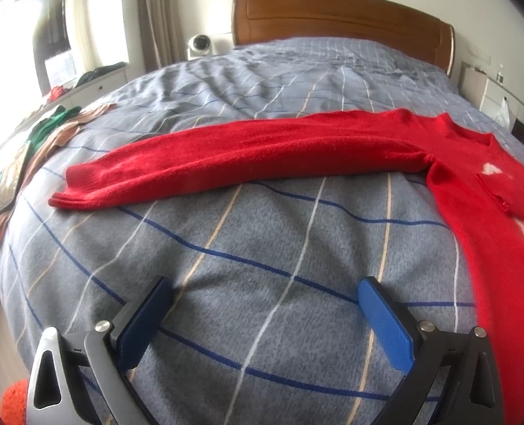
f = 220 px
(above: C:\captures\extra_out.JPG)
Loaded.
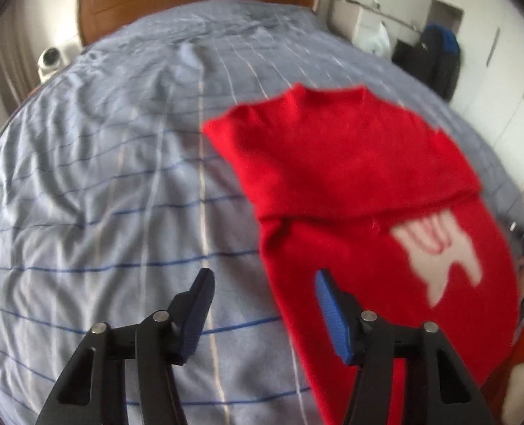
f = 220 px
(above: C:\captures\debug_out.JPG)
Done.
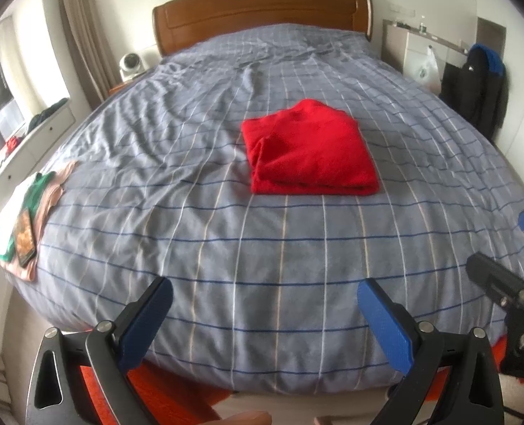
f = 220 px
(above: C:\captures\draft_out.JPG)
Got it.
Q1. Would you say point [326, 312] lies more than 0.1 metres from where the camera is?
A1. Yes.

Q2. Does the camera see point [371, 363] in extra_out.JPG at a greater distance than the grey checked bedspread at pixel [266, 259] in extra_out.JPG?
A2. No.

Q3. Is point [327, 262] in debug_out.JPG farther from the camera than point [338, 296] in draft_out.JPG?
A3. No.

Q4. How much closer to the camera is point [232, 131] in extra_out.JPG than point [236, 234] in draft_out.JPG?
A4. 0.077 metres.

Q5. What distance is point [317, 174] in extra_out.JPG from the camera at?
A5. 0.144 metres.

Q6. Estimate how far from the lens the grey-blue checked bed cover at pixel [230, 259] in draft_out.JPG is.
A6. 0.247 metres.

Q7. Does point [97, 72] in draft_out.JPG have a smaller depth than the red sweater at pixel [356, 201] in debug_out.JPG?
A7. No.

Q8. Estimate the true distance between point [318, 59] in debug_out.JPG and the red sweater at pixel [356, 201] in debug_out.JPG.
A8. 0.457 metres.

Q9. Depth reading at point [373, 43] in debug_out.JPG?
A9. 1.053 metres.

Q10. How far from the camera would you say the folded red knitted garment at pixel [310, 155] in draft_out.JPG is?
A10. 0.287 metres.

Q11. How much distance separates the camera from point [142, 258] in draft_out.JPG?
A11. 0.259 metres.

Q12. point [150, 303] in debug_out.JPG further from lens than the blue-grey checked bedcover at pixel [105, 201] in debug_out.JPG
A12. No.

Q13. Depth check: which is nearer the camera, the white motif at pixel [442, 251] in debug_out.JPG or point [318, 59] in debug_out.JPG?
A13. The white motif at pixel [442, 251] in debug_out.JPG.

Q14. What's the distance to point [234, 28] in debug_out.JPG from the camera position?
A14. 0.737 metres.

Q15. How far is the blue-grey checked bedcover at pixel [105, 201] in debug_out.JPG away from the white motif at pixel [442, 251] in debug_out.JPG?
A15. 0.336 metres.

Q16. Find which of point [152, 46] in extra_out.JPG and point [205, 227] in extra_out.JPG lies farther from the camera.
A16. Point [152, 46] in extra_out.JPG.

